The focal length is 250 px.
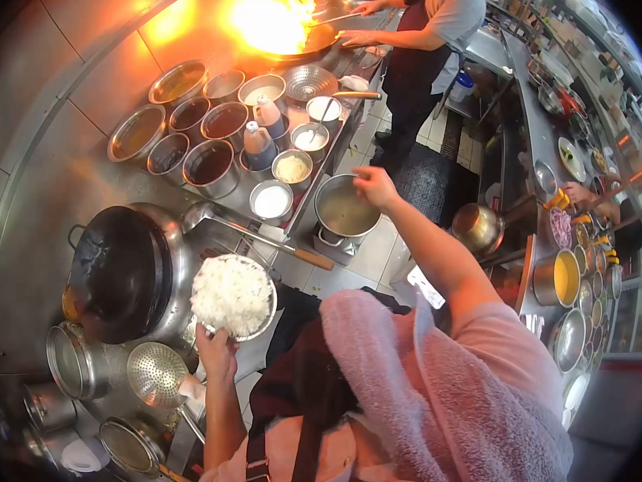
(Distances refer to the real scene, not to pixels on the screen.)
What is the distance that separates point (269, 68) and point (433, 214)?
4.461 ft

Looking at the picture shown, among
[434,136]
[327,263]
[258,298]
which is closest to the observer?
[258,298]

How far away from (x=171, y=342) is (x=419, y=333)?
764mm

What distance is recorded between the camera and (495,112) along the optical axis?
1.540 m

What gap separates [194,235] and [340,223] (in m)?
0.581

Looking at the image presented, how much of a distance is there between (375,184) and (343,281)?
103.3cm

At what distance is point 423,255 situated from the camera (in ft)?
1.399

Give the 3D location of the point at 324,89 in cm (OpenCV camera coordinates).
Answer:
(1.9, -65.5, 92.4)

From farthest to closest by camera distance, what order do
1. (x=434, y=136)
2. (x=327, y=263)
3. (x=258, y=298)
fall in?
(x=434, y=136), (x=327, y=263), (x=258, y=298)

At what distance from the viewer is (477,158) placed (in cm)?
165.5

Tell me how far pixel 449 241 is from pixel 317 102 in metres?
0.638

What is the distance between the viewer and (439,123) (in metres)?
1.845

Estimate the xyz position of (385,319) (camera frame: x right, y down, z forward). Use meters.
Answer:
(0.084, 0.100, 0.300)

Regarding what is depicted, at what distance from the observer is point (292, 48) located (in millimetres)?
884

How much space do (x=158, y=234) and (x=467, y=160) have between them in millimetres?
2153

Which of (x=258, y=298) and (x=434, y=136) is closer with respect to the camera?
(x=258, y=298)

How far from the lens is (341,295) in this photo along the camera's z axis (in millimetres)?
319

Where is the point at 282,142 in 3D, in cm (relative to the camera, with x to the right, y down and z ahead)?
(-13.3, -34.2, 79.9)

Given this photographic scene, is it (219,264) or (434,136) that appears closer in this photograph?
(219,264)

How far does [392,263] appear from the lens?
150.1 cm

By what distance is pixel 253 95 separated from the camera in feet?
2.605

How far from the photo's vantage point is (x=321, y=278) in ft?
4.895
